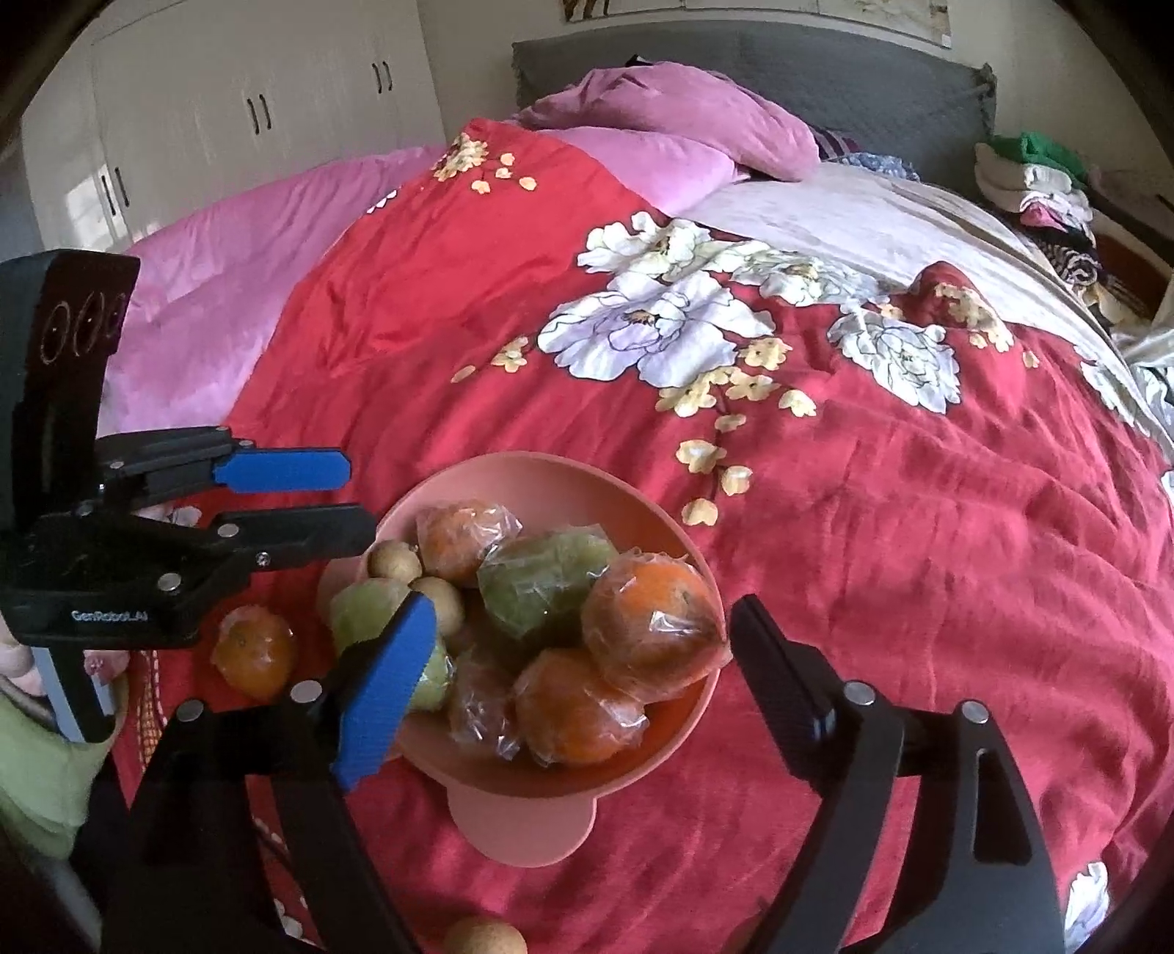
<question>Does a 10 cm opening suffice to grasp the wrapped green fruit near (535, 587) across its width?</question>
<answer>yes</answer>
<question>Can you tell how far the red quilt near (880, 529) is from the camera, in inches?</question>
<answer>6.3 in</answer>
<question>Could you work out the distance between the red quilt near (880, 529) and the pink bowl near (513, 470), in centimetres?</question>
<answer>16.6 cm</answer>
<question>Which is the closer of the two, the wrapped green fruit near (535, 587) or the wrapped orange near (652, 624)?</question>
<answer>the wrapped orange</answer>
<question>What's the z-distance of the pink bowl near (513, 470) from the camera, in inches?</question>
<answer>8.0 in</answer>
